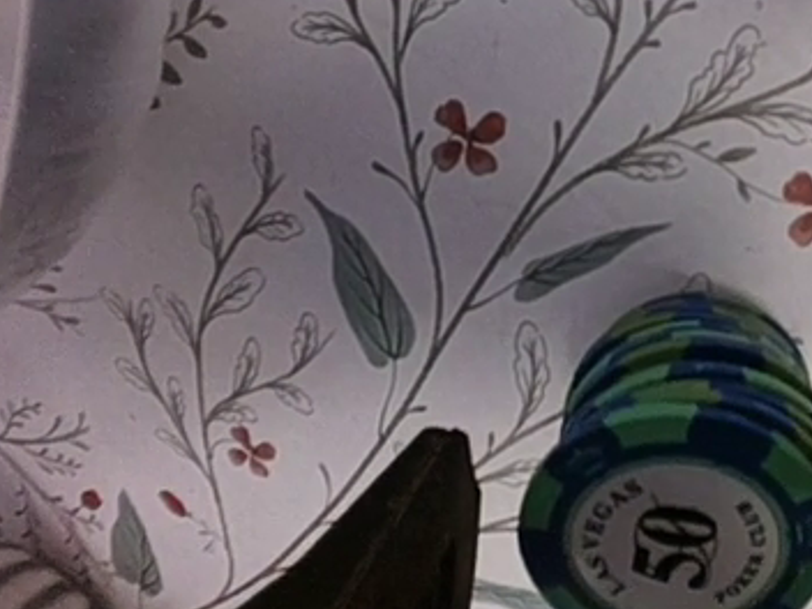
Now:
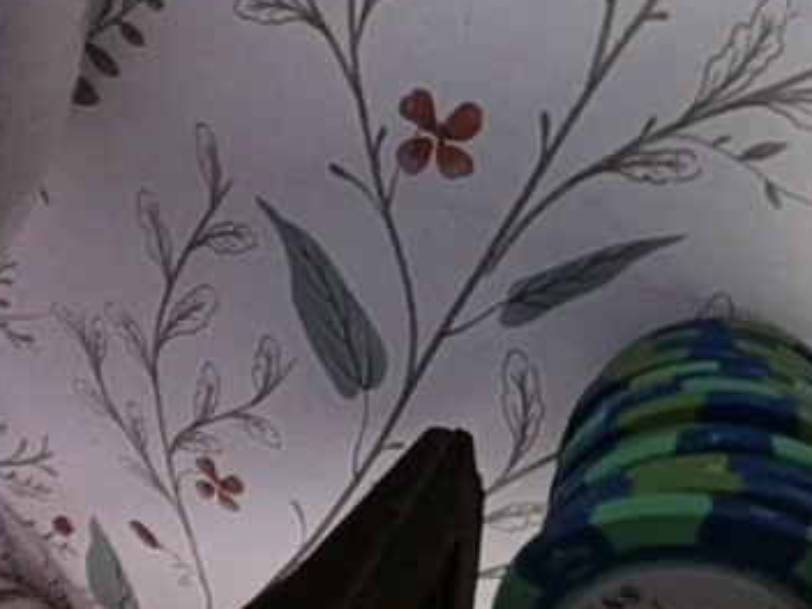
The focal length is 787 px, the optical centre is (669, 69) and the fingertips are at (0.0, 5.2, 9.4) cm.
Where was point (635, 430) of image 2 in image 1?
[633, 368]
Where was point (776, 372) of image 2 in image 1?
[746, 330]
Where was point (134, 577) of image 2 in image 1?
[159, 546]
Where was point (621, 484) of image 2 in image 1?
[625, 401]
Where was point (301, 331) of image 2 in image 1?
[339, 307]
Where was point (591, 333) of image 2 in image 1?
[593, 305]
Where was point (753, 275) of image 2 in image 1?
[727, 258]
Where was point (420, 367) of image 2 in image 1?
[444, 338]
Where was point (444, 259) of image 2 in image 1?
[468, 243]
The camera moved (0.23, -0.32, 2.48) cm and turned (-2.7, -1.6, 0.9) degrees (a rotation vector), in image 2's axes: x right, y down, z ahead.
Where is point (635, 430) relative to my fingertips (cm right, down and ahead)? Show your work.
Match in image 1: (633, 368)
Lens distortion: noticeable, but triangulation still works here
With the camera's turn undone = (633, 368) rotated by (2.7, 1.6, -0.9) degrees = (660, 326)
Shift in y = 326 - 430 = -104 px
Pixels from centre = 326 - 69 = 257 px
Depth = (focal length * move down - pixels from centre * move ahead) / shift = (787 * (-0.32) - 257 * 2.48) / (-104) = (-251.84 - 637.36) / (-104) = -889.2 / (-104) = 8.6 cm
Right of the camera ~ -0.4 cm
Down from the camera ~ 4.2 cm
From the fingertips = (right, down, depth) - fingertips = (-0.4, 4.2, 8.6) - (0.0, 5.2, 9.4) = (-0.4, -1.0, -0.8) cm
Would the fingertips close on that exact spot? maybe
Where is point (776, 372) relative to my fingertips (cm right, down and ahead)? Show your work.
Match in image 1: (746, 330)
Lens distortion: noticeable, but triangulation still works here
With the camera's turn undone = (746, 330) rotated by (2.7, 1.6, -0.9) degrees = (771, 289)
Shift in y = 289 - 372 = -83 px
Pixels from centre = 289 - 69 = 220 px
Depth = (focal length * move down - pixels from centre * move ahead) / shift = (787 * (-0.32) - 220 * 2.48) / (-83) = (-251.84 - 545.6) / (-83) = -797.44 / (-83) = 9.6 cm
Right of the camera ~ 1.4 cm
Down from the camera ~ 3.9 cm
From the fingertips = (right, down, depth) - fingertips = (1.4, 3.9, 9.6) - (0.0, 5.2, 9.4) = (1.4, -1.3, 0.2) cm
Would the fingertips close on that exact spot? maybe
